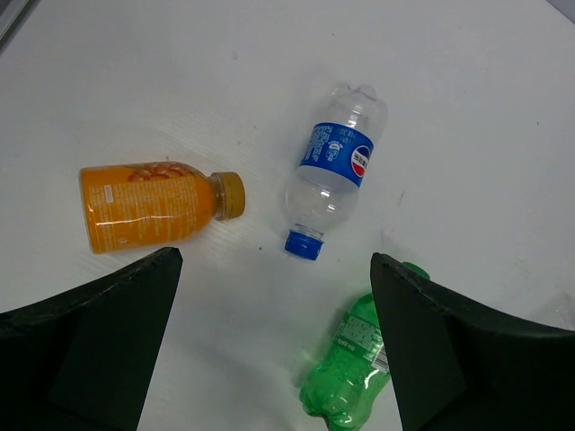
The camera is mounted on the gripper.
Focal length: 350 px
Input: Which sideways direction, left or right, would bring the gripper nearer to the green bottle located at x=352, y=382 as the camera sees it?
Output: right
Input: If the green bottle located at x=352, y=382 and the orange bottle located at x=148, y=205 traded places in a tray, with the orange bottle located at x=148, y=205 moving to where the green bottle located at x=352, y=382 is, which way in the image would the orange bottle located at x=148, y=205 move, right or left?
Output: right
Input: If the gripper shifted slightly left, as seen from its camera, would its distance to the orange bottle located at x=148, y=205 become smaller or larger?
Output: smaller
